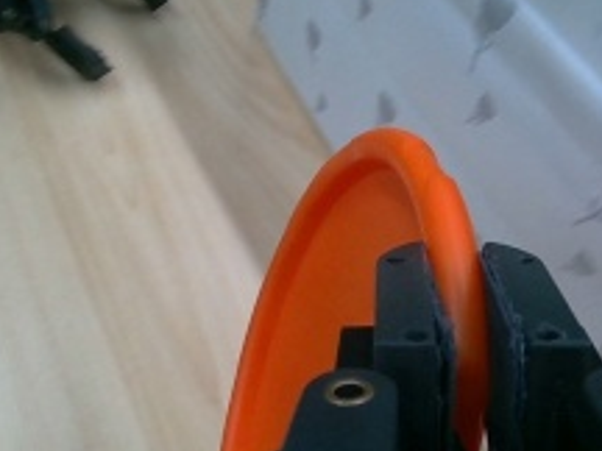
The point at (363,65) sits 36 centimeters from the camera.
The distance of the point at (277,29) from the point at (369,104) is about 14 centimeters.
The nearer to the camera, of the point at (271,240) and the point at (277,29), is the point at (271,240).
